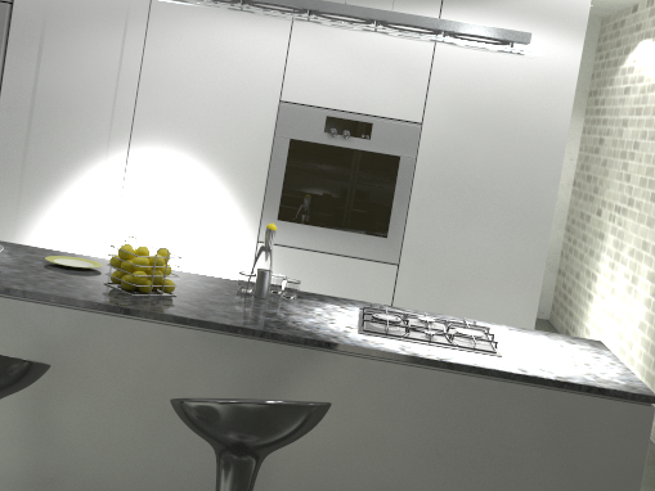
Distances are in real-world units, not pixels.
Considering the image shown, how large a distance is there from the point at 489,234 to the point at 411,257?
40 centimetres

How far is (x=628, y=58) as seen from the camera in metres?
9.53

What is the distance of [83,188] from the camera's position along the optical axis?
5615 mm

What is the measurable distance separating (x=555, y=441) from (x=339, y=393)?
28.0 inches

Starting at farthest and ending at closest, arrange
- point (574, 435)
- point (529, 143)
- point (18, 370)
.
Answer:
point (529, 143) → point (574, 435) → point (18, 370)

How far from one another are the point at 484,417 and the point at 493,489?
0.78 ft

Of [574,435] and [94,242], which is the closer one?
[574,435]

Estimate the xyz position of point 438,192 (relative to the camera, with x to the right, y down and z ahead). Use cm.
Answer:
(54, -26, 555)

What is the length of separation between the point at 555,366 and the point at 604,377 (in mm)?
163

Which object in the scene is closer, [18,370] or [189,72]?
[18,370]

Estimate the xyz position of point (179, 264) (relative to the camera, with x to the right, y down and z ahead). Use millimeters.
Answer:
(-731, 91, 5640)

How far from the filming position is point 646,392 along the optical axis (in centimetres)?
373

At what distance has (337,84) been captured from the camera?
18.1ft

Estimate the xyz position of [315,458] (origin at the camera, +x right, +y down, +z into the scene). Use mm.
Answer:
(-38, 691, 3767)

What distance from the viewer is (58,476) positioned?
12.5ft

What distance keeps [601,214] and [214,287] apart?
599 cm

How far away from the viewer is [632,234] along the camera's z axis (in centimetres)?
850

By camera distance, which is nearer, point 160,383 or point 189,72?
point 160,383

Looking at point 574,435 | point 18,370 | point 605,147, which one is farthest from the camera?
point 605,147

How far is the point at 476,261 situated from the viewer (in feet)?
18.3

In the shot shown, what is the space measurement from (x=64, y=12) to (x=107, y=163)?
77 cm

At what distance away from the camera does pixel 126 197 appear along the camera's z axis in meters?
5.61

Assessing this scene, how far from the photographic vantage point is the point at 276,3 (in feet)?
13.9
